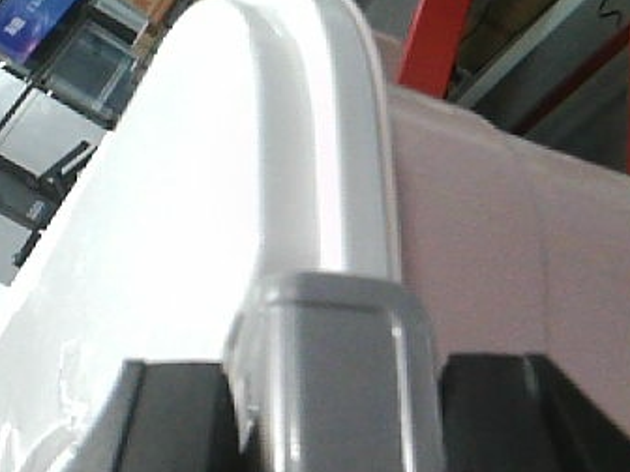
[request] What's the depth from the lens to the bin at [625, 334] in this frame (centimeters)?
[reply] 17.6 cm.
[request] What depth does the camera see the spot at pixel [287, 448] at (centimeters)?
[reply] 10.1 cm.
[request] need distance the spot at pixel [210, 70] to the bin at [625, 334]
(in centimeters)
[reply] 10.2 cm.
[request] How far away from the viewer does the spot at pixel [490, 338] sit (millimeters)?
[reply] 155 mm.
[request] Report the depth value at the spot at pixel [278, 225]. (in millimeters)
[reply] 137 mm.
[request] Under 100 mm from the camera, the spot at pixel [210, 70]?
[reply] No.
